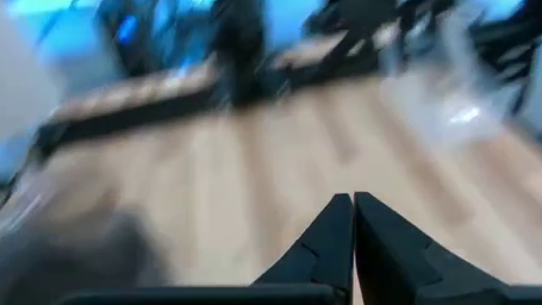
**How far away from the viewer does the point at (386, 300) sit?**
Its depth is about 7.0 cm.

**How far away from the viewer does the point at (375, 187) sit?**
Its depth is about 51.1 cm.

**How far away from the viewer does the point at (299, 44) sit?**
Its depth is about 86.4 cm.

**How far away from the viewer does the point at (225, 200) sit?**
Its depth is about 54.5 cm.

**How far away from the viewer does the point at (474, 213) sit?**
Its depth is about 44.8 cm.

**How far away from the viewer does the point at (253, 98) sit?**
Its depth is about 72.5 cm.

